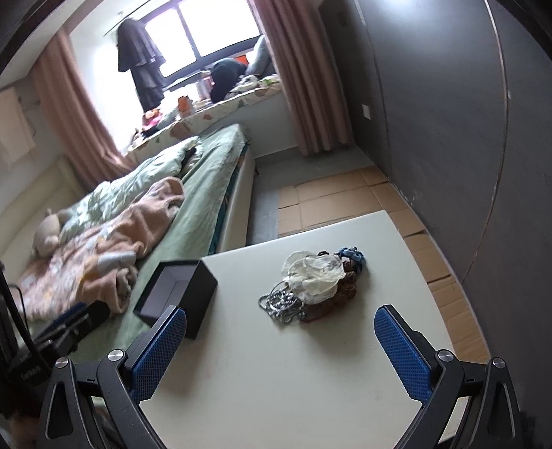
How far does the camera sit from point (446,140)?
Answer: 518 mm
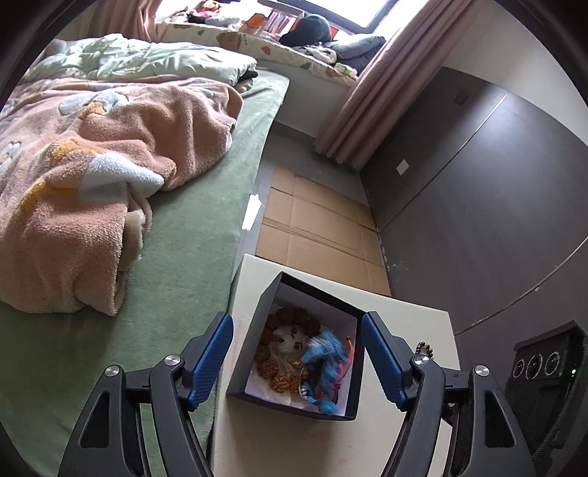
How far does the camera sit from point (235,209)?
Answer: 313 mm
